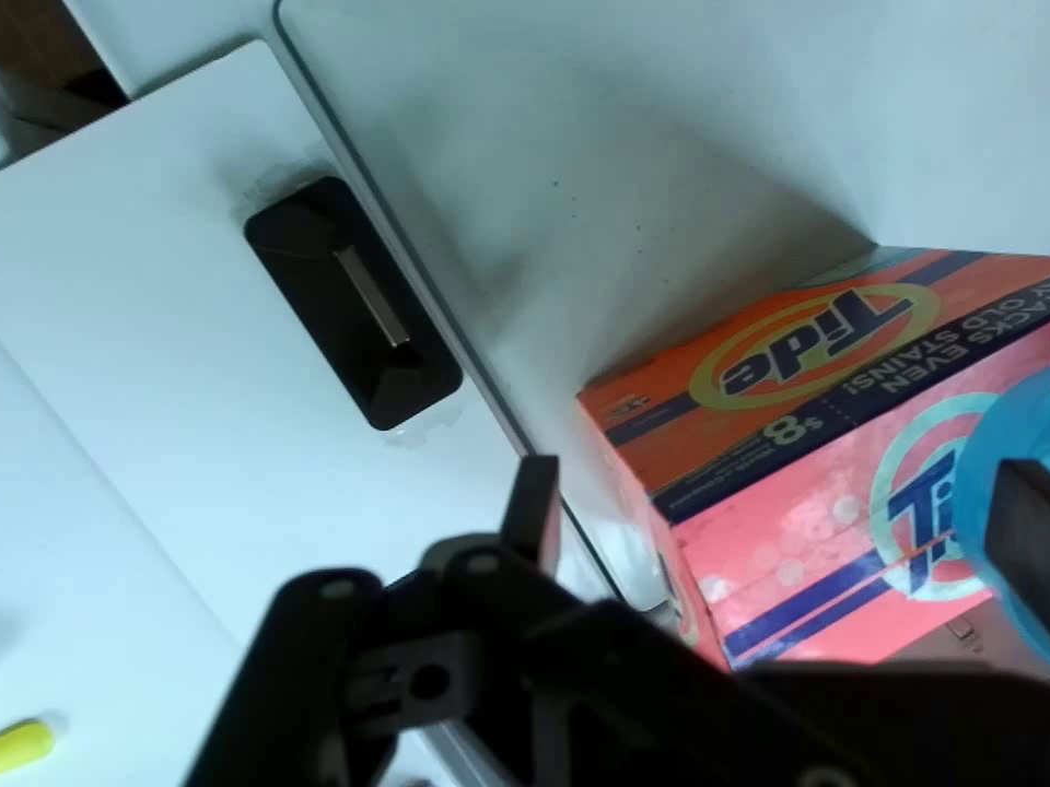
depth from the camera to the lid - 0.486 metres
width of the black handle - 0.061 metres
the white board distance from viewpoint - 0.446 metres
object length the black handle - 0.135 metres
